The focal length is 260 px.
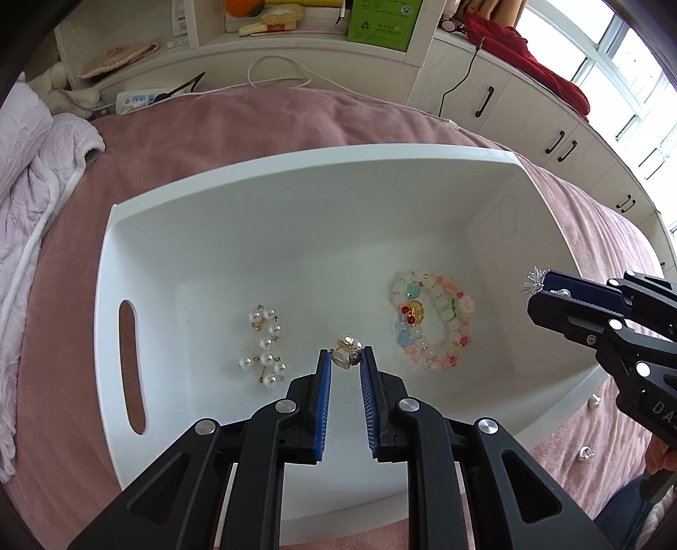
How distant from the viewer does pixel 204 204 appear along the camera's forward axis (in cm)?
12.3

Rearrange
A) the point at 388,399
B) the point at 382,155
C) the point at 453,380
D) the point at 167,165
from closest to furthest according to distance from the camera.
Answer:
the point at 388,399 < the point at 382,155 < the point at 453,380 < the point at 167,165

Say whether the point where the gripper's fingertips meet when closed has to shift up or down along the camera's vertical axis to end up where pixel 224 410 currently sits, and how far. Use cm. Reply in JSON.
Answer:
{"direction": "down", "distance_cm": 5.4}

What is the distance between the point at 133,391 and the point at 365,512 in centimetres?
13.6

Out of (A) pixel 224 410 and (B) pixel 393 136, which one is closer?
(A) pixel 224 410

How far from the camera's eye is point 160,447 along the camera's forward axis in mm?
103

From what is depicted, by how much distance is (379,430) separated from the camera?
7.3cm

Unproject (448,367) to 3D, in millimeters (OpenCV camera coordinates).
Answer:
(86, 60, 191)

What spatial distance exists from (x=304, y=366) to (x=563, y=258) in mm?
205

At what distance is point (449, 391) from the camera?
0.608 feet

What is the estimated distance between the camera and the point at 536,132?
1.936ft

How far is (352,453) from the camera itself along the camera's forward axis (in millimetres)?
165

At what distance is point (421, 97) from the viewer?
0.592m

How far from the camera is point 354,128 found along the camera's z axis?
0.258m

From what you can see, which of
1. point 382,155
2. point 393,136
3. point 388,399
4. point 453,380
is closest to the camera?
point 388,399

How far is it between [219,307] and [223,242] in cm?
5.8

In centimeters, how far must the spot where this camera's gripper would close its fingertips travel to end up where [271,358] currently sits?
7.4

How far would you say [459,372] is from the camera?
190 mm

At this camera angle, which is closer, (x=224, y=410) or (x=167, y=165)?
(x=224, y=410)

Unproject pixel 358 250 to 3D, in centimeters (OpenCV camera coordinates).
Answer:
(1.5, -3.5, 21.5)

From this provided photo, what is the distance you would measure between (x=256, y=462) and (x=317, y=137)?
28.1 cm

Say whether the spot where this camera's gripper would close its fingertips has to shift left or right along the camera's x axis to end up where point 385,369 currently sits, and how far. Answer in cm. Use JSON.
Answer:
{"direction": "right", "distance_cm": 3.4}

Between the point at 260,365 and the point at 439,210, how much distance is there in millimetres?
184

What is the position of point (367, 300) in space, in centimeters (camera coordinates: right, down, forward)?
(2.1, 0.7, 20.4)

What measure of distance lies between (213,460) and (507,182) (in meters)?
0.238

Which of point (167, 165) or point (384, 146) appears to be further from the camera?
point (167, 165)

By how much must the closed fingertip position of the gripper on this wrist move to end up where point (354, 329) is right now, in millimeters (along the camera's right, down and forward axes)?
(10, -7, 66)
